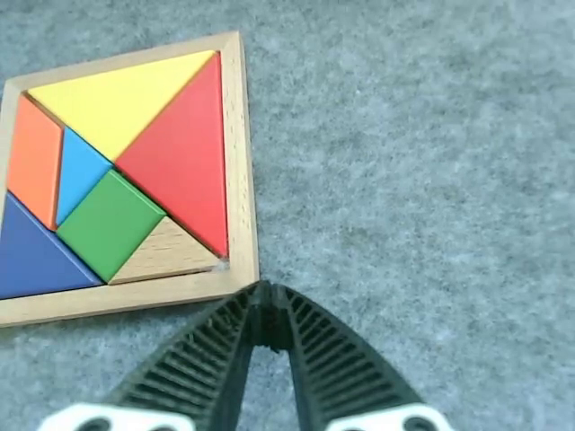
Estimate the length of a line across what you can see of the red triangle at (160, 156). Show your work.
Actual span ≈ 4.5 cm
Edge pixels: (117, 159), (223, 154)
Span in pixels = sqrt((223 - 117)^2 + (159 - 154)^2) = 106 px
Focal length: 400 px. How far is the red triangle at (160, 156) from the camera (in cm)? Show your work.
Depth = focal length * actual span / span in pixels = 400 * 4.5 / 106 = 17.0 cm
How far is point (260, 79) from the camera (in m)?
0.180
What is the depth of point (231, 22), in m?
0.193
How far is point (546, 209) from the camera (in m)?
0.141
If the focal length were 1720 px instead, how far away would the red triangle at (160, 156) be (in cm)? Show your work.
Depth = focal length * actual span / span in pixels = 1720 * 4.5 / 106 = 73.0 cm
